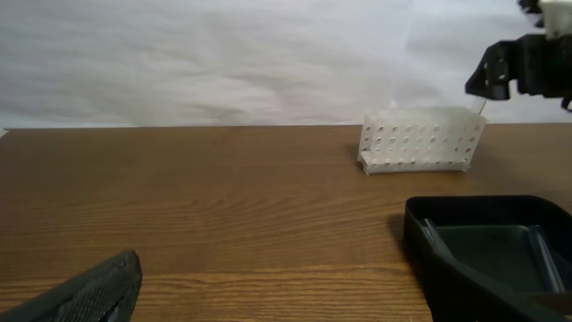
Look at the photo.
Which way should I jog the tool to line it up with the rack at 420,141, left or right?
Right.
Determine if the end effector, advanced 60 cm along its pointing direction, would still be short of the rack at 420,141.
no
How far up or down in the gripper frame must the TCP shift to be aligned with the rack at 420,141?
9.8 cm down.
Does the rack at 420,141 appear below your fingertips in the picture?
No.
